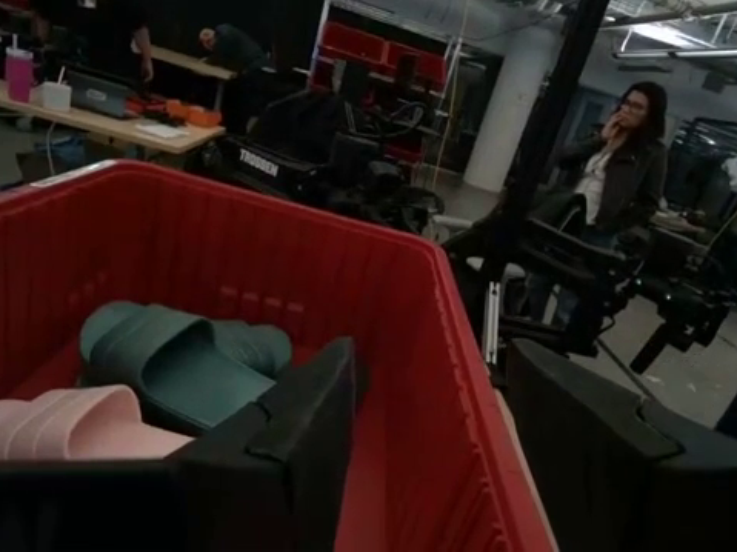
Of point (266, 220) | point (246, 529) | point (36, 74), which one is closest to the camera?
point (246, 529)

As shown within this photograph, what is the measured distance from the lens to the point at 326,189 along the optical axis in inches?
32.73

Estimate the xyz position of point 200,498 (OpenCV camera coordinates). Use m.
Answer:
(-0.013, 0.018, 0.040)

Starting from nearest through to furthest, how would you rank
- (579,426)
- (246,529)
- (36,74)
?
(246,529), (579,426), (36,74)

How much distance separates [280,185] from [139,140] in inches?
58.41

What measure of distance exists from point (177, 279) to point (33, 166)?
2.544 meters

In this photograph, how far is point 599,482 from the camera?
0.068 meters

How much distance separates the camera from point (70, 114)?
6.959 ft

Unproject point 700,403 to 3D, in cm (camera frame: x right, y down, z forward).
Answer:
(205.0, 78.8, 295.9)

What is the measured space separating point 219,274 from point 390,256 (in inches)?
9.19

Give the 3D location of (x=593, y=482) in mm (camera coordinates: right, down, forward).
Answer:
(32, 29, 69)

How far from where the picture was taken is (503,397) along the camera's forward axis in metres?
0.777

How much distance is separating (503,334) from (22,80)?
2.191 m

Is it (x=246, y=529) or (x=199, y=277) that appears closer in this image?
(x=246, y=529)

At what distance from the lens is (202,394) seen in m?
0.510

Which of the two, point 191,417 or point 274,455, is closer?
point 274,455

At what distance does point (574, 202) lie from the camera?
2095 millimetres

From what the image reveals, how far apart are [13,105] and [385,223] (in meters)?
1.973

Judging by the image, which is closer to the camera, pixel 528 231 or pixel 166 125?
pixel 528 231

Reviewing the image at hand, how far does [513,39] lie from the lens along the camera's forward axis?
511.4cm

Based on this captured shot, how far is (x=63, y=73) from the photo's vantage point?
2.189m

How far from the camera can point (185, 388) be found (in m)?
0.513

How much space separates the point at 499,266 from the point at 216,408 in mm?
597
